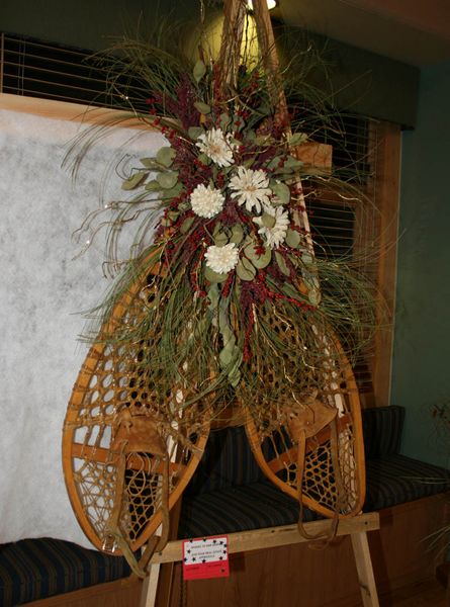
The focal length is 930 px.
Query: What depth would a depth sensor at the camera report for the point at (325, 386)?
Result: Roughly 260 centimetres from the viewpoint.
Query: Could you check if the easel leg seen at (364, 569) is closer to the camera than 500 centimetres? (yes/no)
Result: yes
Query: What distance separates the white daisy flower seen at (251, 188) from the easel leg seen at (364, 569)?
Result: They're about 115 centimetres apart.
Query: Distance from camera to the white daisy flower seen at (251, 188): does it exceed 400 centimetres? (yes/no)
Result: no
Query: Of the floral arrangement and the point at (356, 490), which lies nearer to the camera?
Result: It looks like the floral arrangement is nearer.
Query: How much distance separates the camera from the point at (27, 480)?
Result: Close to 231 centimetres.
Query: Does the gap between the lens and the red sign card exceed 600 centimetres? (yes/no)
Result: no
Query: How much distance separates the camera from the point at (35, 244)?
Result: I'd say 228 centimetres.
